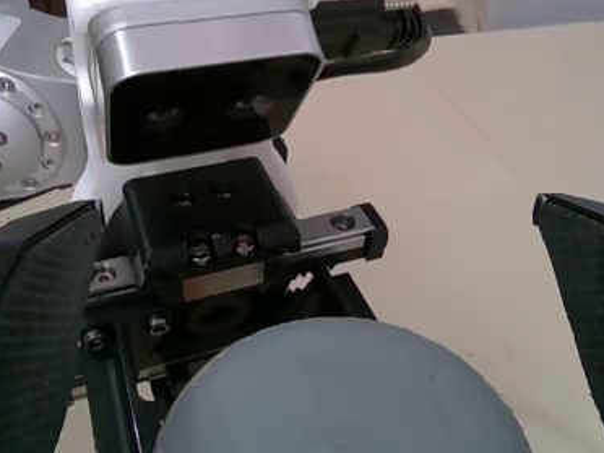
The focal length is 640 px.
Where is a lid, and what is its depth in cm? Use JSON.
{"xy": [340, 444], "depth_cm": 8.0}
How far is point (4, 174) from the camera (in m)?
0.216
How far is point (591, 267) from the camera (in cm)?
8.7
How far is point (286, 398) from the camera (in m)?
0.085
